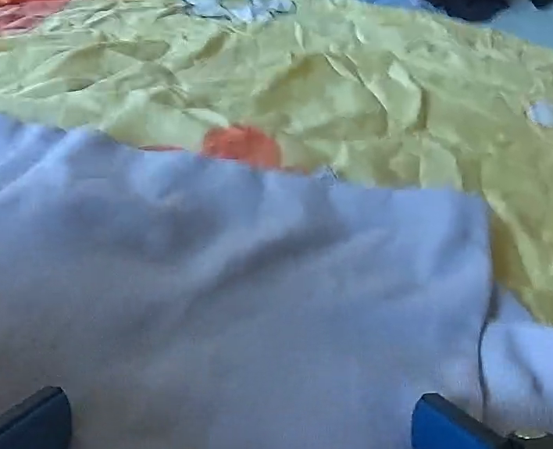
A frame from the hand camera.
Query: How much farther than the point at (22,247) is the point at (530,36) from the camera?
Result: 111 cm
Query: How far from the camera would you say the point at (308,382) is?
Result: 16 cm
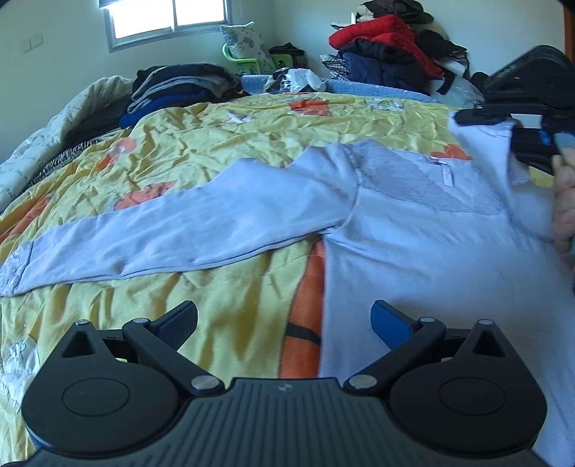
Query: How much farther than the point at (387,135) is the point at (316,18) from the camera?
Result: 145 cm
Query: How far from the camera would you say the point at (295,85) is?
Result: 69 cm
